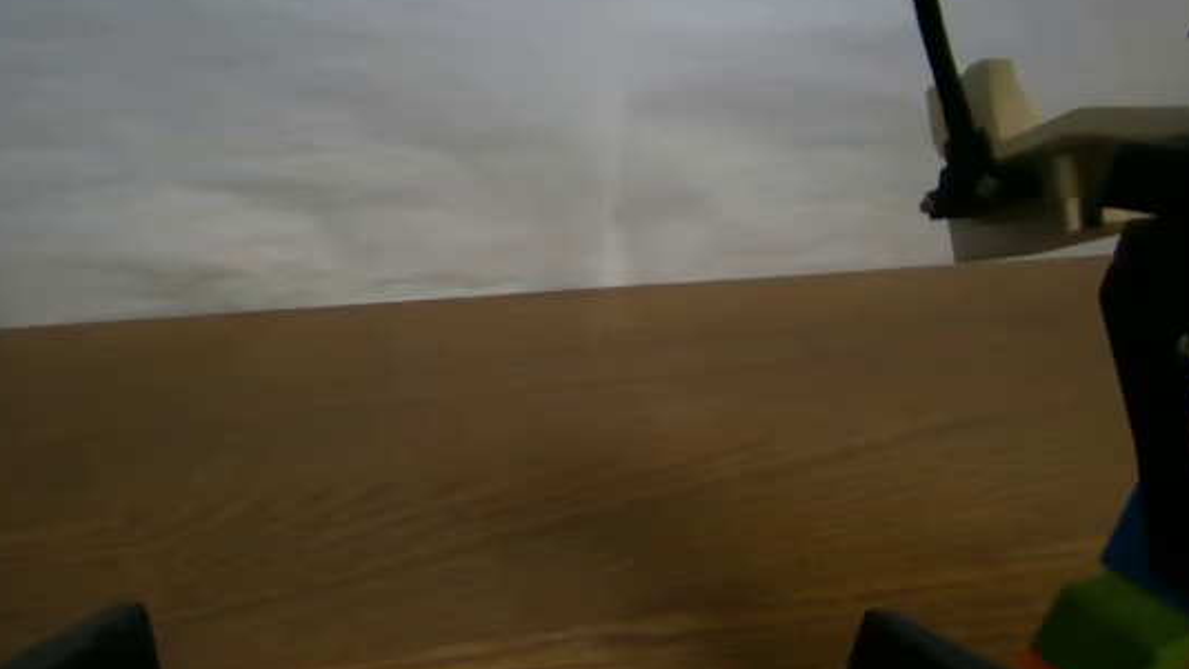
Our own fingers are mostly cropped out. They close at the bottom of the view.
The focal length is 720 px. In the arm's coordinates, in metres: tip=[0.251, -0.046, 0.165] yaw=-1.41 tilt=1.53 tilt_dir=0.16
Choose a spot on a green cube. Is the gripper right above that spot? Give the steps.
Green cube: pixel (1121, 636)
Where the gripper would land: below the image
Error right in the image ≈ 0.181 m
Error up in the image ≈ 0.085 m
Image right, in the arm's axes = (cos(yaw), sin(yaw)) = (cos(-1.41), sin(-1.41)) = (0.160, -0.987)
Image up, in the arm's axes = (-sin(yaw), cos(yaw)) = (0.987, 0.160)
Move = error right × image right + error up × image up = 0.181 × (0.160, -0.987) + 0.085 × (0.987, 0.160) = (0.113, -0.165) m
Target = tip + move = (0.251, -0.046) + (0.113, -0.165) = (0.364, -0.211) m
Length of the move = √(0.113² + (-0.165)²) = 0.200 m
Lined up (within 0.02 m)? 0.200 ≥ 0.02, so no
